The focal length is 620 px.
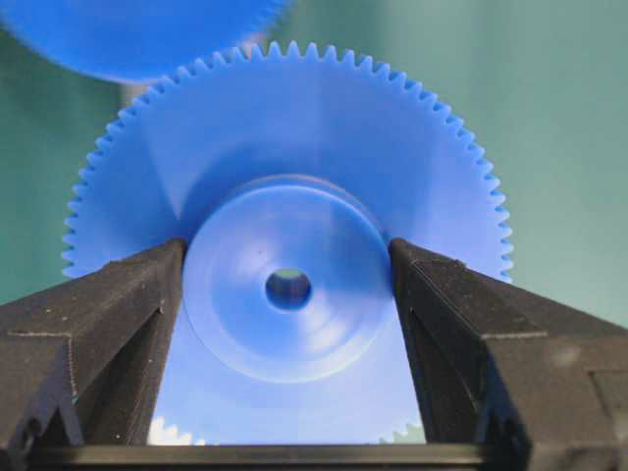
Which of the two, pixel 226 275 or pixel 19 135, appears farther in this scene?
pixel 19 135

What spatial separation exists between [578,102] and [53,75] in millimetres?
264

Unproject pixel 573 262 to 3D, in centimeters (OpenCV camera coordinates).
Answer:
(13.6, 1.6, 31.3)

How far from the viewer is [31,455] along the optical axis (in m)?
0.087

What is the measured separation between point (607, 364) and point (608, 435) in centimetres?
1.7

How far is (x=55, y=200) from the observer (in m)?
0.320

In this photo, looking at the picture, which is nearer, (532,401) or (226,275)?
(532,401)

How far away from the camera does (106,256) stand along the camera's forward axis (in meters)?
0.170

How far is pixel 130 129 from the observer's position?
159 millimetres

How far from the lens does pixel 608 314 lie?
0.313 meters

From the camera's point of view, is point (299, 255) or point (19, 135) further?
point (19, 135)

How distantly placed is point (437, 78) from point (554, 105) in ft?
0.196

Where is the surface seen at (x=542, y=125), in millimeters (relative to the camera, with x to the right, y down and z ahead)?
(119, -53, 309)

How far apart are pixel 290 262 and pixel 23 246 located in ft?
0.720

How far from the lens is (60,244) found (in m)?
0.321

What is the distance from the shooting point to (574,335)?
98 millimetres

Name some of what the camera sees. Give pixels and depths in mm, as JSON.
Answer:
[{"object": "small gear", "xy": [288, 244], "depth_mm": 156}]

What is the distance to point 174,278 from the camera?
15.5 centimetres
